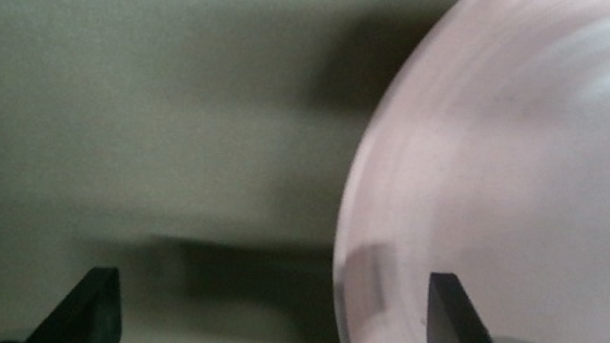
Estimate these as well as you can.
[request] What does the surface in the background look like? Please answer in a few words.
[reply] A plain, dull grey-green surface with shadows
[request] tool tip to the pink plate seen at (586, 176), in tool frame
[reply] 9.2 cm right, then 3.9 cm up, then 0.1 cm back
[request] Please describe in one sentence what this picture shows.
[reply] The picture is a blurry close-up of part of a pale pink, round-edged object resembling a plate or bowl against a grey-green surface, with two dark gripper fingertips visible at the bottom edge.
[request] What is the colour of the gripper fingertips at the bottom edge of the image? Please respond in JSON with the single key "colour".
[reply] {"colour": "black"}
